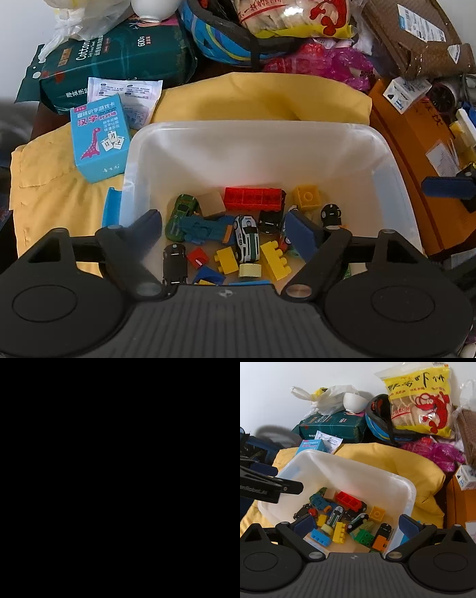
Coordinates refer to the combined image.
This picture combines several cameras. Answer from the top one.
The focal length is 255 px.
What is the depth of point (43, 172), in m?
0.30
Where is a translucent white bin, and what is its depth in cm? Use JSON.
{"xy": [250, 136], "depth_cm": 24.6}
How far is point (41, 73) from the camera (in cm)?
33.2
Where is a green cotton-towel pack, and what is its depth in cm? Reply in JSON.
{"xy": [117, 61], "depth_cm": 35.2}
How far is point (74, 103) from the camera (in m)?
0.39
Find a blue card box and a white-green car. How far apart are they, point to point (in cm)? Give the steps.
Blue card box: pixel (101, 143), depth ≈ 29.7 cm
White-green car: pixel (247, 237), depth ≈ 29.4 cm
Difference in the image plane ≈ 21.7 cm
Depth difference = 29.7 - 29.4 = 0.3 cm
Straight-line distance = √(difference in the image plane² + depth difference²) = √(21.7² + 0.3²) = 21.7 cm
